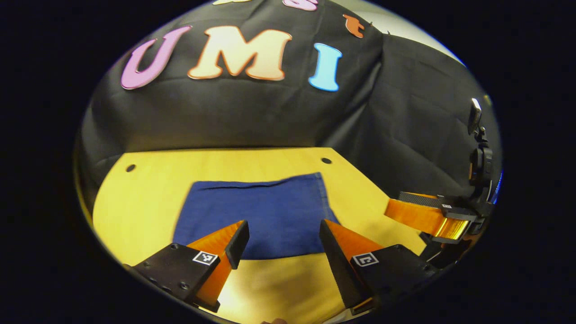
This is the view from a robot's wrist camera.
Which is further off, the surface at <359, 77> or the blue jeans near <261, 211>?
the surface at <359, 77>

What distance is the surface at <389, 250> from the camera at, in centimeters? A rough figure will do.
6 centimeters

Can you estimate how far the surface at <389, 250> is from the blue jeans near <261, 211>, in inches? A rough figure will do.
12 inches

